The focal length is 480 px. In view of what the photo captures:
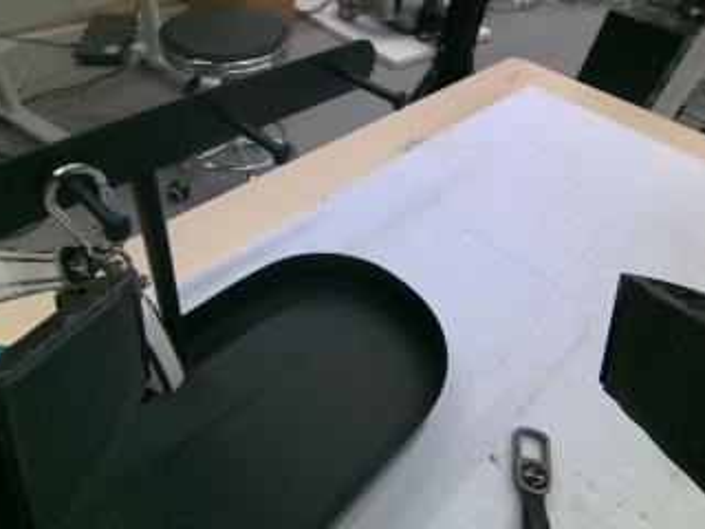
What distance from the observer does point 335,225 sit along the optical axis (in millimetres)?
427

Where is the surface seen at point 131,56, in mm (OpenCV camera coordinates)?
(-964, -907, 2018)

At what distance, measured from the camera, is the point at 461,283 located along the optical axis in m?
0.397

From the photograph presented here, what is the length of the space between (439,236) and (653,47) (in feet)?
6.996

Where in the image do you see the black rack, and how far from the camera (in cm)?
(148, 137), 17.3 cm

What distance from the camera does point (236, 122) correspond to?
7.54 inches

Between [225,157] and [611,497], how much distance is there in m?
1.343

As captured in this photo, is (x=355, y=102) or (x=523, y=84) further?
(x=355, y=102)

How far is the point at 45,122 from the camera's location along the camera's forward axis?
150.6cm

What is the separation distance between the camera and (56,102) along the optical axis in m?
1.715

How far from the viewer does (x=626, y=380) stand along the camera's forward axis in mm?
93

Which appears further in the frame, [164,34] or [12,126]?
[12,126]

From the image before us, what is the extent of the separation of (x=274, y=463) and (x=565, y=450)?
183 millimetres

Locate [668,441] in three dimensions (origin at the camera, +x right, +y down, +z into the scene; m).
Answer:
(0.053, 0.030, 0.083)

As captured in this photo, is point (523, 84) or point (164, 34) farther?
point (164, 34)

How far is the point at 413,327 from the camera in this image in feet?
1.172

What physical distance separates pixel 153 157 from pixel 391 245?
264 millimetres

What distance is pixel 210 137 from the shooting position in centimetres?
19.4
